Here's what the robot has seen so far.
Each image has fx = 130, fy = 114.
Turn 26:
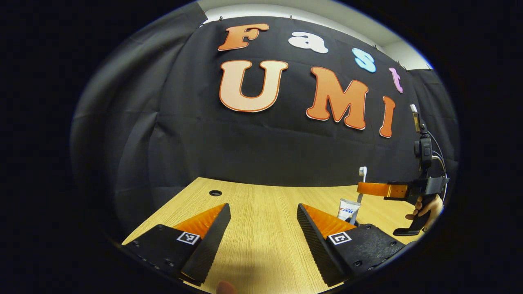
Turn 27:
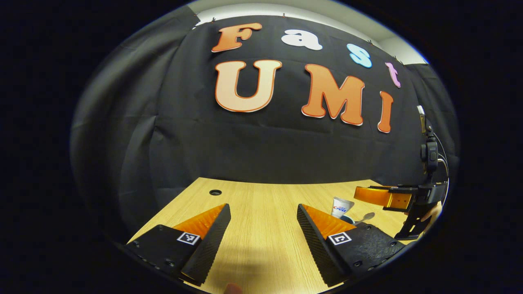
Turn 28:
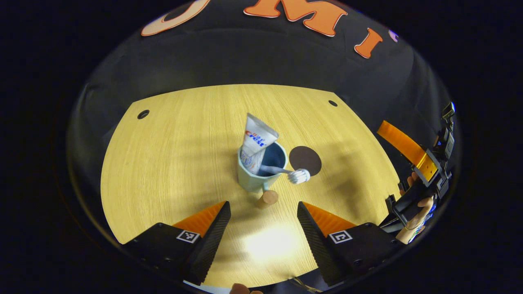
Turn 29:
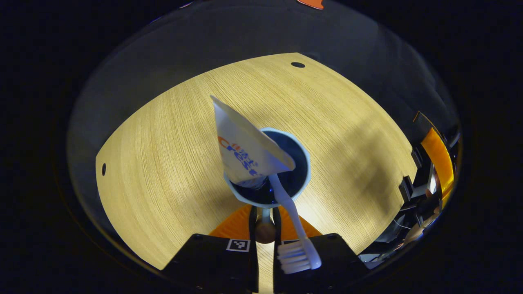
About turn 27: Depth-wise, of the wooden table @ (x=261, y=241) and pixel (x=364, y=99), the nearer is the wooden table @ (x=261, y=241).
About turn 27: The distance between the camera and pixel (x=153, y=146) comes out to 0.524 meters.
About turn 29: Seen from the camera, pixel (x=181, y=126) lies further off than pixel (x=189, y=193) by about 0.053 meters.
